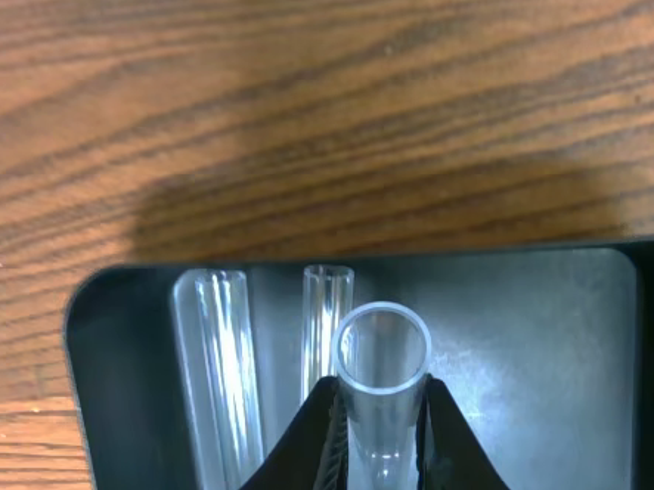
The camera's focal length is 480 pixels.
point (541, 422) depth: 16.4 centimetres
distance camera to point (197, 124): 17.5 centimetres
depth at point (318, 191): 16.9 centimetres
deeper of point (217, 372) and point (490, 140): point (217, 372)
lens-to-point (278, 164) distance: 17.1 centimetres
spatial distance point (490, 140) to point (135, 477): 16.2 centimetres
